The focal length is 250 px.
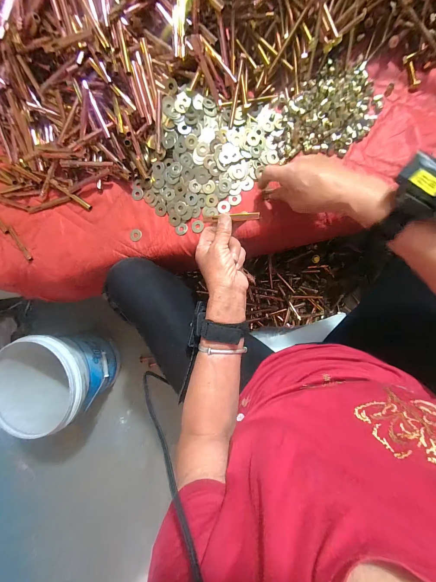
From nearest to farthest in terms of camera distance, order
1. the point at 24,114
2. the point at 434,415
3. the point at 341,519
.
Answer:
1. the point at 341,519
2. the point at 434,415
3. the point at 24,114

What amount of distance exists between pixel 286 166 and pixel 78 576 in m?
2.028

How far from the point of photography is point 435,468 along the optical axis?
0.188m

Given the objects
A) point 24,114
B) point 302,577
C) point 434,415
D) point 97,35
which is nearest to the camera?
point 302,577

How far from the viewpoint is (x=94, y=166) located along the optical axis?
0.439 metres

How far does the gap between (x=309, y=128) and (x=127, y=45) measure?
1.038ft

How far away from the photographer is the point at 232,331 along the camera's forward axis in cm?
32.5

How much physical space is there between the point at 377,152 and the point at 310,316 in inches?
14.77

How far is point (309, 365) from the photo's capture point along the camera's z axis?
1.189 ft

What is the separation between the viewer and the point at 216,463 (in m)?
0.279

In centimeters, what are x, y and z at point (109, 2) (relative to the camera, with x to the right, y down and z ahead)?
(-16.1, -42.7, 36.7)

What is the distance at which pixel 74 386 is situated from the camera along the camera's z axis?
2.104 feet

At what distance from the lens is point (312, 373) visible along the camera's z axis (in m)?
0.349

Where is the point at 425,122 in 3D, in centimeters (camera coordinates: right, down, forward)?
(31.2, -25.3, 37.2)

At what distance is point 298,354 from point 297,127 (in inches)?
14.30

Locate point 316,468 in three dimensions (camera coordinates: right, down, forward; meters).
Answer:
(0.085, 0.154, 0.215)

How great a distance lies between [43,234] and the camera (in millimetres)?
471

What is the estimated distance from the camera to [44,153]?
0.446 meters

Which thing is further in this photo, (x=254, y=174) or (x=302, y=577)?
(x=254, y=174)

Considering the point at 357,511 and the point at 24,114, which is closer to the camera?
the point at 357,511

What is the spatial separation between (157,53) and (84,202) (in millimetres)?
271

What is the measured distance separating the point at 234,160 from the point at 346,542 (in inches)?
17.84
